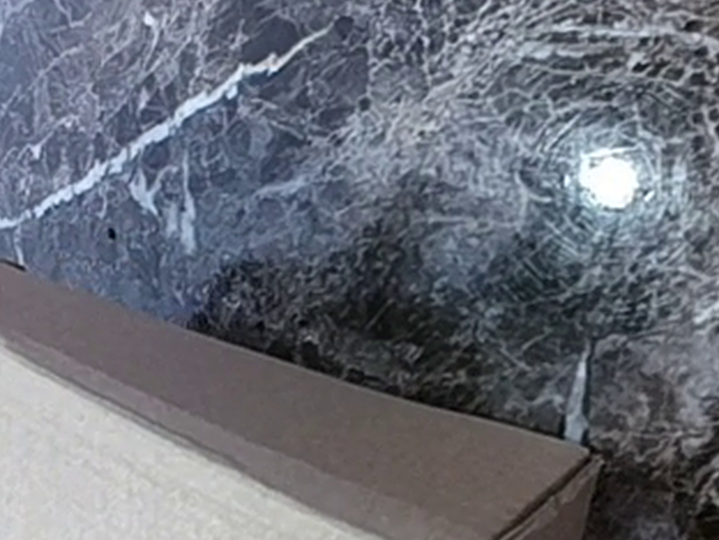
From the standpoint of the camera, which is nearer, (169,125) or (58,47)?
(169,125)

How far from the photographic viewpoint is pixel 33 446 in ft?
0.404

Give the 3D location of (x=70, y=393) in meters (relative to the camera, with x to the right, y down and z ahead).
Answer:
(-0.045, 0.018, 0.117)

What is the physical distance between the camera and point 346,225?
0.170 metres

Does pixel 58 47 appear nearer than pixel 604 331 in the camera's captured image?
No

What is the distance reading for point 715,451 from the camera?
11.0cm

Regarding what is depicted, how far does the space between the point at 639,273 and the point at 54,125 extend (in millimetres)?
241

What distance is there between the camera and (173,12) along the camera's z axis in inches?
8.95

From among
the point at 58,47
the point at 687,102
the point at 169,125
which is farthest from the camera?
the point at 58,47

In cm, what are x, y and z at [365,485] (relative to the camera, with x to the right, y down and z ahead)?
(0.1, 2.8, 10.1)

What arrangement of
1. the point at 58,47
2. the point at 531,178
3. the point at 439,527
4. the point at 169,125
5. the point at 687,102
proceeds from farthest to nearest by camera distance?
1. the point at 58,47
2. the point at 169,125
3. the point at 531,178
4. the point at 687,102
5. the point at 439,527

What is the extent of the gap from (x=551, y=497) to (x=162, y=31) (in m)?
0.187

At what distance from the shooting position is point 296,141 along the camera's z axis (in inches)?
7.22

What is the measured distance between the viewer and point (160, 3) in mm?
234

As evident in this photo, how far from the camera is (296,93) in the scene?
0.603ft

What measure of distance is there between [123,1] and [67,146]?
2.30 inches

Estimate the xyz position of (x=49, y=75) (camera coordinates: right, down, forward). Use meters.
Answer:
(-0.125, -0.079, 0.297)

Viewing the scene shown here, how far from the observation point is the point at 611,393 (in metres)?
0.124

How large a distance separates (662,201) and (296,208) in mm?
89

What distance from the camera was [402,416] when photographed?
0.130 metres

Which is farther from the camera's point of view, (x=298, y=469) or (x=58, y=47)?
(x=58, y=47)

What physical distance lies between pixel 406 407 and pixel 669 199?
0.057 meters
